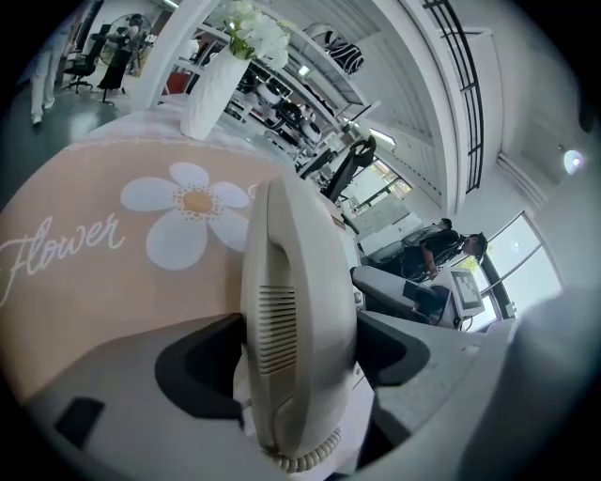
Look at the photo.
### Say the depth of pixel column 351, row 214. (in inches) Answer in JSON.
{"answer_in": 172.8}

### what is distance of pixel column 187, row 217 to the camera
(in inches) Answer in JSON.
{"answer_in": 5.4}

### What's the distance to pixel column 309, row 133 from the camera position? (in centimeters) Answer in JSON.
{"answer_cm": 134.6}

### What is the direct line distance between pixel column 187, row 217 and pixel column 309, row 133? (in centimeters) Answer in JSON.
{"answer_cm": 170.4}

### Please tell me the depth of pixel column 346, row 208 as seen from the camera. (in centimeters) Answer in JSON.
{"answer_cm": 456.2}

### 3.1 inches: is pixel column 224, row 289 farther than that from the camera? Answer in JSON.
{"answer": true}

